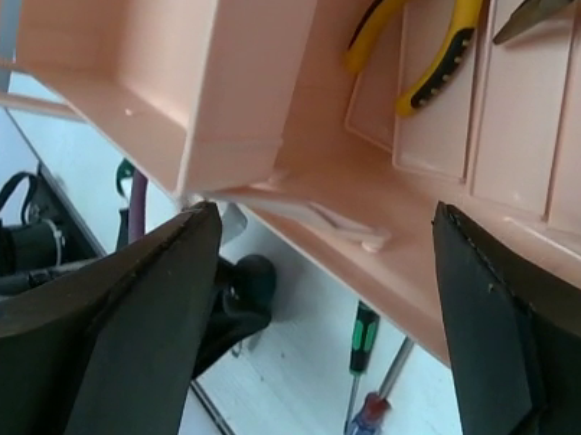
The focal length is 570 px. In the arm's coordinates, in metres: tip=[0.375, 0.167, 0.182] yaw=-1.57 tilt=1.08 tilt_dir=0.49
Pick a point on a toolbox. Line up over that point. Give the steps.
Toolbox: at (253, 101)
Spot straight below the gripper: (560, 188)
Gap right in the picture ≈ -0.064 m
Gap up in the picture ≈ 0.035 m
Picture right, in the arm's axes = (cos(yaw), sin(yaw)) = (cos(-1.57), sin(-1.57)) = (0.001, -1.000)
Picture up, in the arm's axes = (-sin(yaw), cos(yaw)) = (1.000, 0.001)
Move = gap right × picture right + gap up × picture up = -0.064 × (0.001, -1.000) + 0.035 × (1.000, 0.001) = (0.035, 0.064) m
New position = tip + move = (0.375, 0.167) + (0.035, 0.064) = (0.410, 0.231) m
Distance to move = √(0.035² + 0.064²) = 0.073 m
Lined up before moving (within 0.02 m)? 0.073 ≥ 0.02, so no
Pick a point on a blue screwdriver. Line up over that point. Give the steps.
Blue screwdriver: at (361, 432)
Spot straight below the gripper: (560, 188)
Gap right in the picture ≈ -0.125 m
Gap up in the picture ≈ -0.161 m
Picture right, in the arm's axes = (cos(yaw), sin(yaw)) = (cos(-1.57), sin(-1.57)) = (0.001, -1.000)
Picture up, in the arm's axes = (-sin(yaw), cos(yaw)) = (1.000, 0.001)
Move = gap right × picture right + gap up × picture up = -0.125 × (0.001, -1.000) + (-0.161) × (1.000, 0.001) = (-0.161, 0.125) m
New position = tip + move = (0.375, 0.167) + (-0.161, 0.125) = (0.214, 0.292) m
Distance to move = √((-0.161)² + 0.125²) = 0.204 m
Lined up before moving (within 0.02 m)? 0.204 ≥ 0.02, so no
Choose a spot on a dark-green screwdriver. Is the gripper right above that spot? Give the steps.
Dark-green screwdriver: at (358, 346)
Spot straight below the gripper: (560, 188)
Gap right in the picture ≈ -0.128 m
Gap up in the picture ≈ -0.106 m
Picture right, in the arm's axes = (cos(yaw), sin(yaw)) = (cos(-1.57), sin(-1.57)) = (0.001, -1.000)
Picture up, in the arm's axes = (-sin(yaw), cos(yaw)) = (1.000, 0.001)
Move = gap right × picture right + gap up × picture up = -0.128 × (0.001, -1.000) + (-0.106) × (1.000, 0.001) = (-0.106, 0.128) m
New position = tip + move = (0.375, 0.167) + (-0.106, 0.128) = (0.269, 0.295) m
Distance to move = √((-0.106)² + 0.128²) = 0.166 m
Lined up (within 0.02 m)? 0.166 ≥ 0.02, so no
